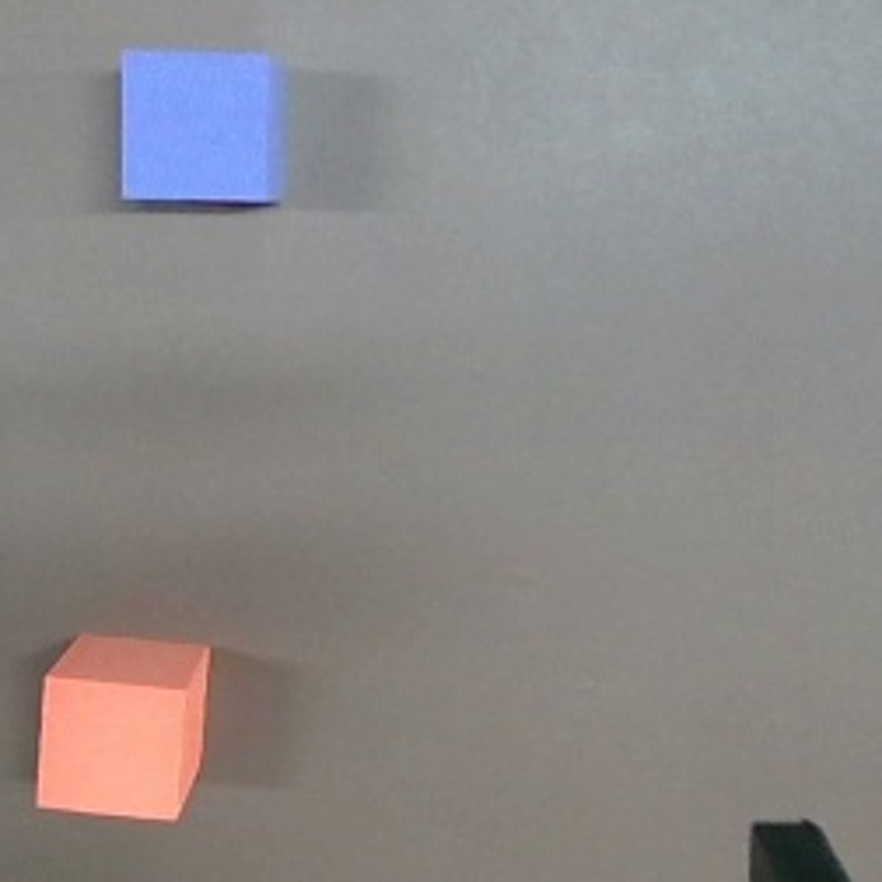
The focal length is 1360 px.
Q1. Cropping away the lower part of the picture bit by bit, which of the orange block at (127, 701) or the blue block at (204, 110) is the last to remain?
A1. the blue block

Q2. Which half of the photo would you search to find the blue block at (204, 110), right or left?
A2. left

Q3. With scissors working up from the picture's bottom, which of the blue block at (204, 110) or the orange block at (127, 701) do they reach first?
A3. the orange block

